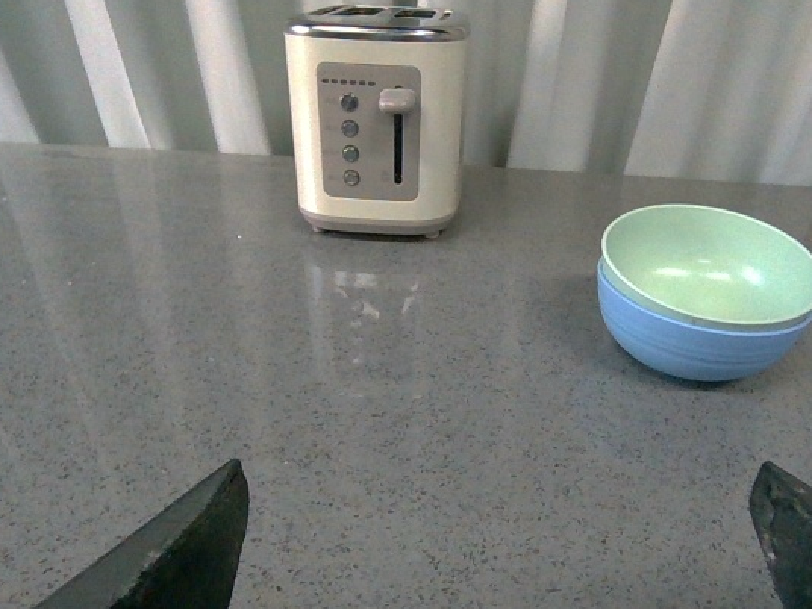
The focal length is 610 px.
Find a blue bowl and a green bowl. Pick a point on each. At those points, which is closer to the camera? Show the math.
Blue bowl: pixel (685, 350), depth ~ 35.2 cm
Green bowl: pixel (702, 264), depth ~ 44.2 cm
Compare the depths: 35.2 < 44.2
Closer to the camera: blue bowl
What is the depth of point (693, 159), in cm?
79.3
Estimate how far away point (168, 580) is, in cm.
7.5
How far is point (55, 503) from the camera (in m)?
0.286
